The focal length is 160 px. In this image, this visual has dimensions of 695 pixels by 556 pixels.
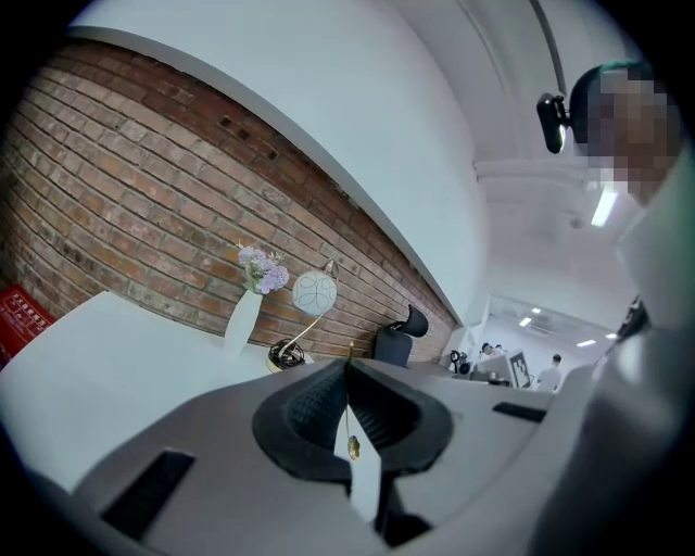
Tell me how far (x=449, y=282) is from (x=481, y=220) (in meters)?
1.245

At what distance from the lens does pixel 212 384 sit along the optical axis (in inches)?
11.32

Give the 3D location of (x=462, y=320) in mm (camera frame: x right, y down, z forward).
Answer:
(1649, 622, 2066)

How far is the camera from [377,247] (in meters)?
0.836

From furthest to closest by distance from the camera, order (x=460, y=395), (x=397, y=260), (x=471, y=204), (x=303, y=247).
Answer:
1. (x=471, y=204)
2. (x=397, y=260)
3. (x=303, y=247)
4. (x=460, y=395)

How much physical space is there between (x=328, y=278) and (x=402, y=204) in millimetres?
487

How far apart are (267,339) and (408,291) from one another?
0.939 m

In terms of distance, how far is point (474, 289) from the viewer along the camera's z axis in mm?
2112

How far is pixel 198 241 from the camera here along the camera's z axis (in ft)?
1.250

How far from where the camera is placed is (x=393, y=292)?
102.0cm

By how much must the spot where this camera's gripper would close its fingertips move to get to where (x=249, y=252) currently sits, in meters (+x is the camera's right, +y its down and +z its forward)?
(-0.259, -0.119, 0.266)

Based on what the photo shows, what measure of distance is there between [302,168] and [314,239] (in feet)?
0.880

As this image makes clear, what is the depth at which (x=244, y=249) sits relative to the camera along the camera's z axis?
0.366 metres

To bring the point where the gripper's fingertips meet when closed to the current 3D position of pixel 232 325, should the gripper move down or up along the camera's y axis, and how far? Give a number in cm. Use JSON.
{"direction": "down", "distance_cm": 8.2}

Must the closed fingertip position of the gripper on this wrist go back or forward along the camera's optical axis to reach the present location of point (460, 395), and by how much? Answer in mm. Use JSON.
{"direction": "back", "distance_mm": 59}

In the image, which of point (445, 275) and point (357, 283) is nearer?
point (357, 283)

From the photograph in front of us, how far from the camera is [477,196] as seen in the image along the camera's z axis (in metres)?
1.445

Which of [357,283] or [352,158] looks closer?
[352,158]

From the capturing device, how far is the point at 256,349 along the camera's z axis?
1.741ft

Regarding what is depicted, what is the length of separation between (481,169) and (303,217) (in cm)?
193.6

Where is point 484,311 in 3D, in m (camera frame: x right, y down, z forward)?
(2.212, 0.536, 2.185)

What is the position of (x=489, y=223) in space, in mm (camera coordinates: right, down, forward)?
(2292, -898, 2114)

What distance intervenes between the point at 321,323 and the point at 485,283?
2952 mm

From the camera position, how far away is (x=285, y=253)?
0.561 metres

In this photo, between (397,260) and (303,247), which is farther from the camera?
(397,260)

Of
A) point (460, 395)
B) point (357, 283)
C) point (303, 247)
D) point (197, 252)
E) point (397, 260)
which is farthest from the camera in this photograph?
point (397, 260)

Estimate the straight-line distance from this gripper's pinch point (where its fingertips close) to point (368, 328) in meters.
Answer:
0.878
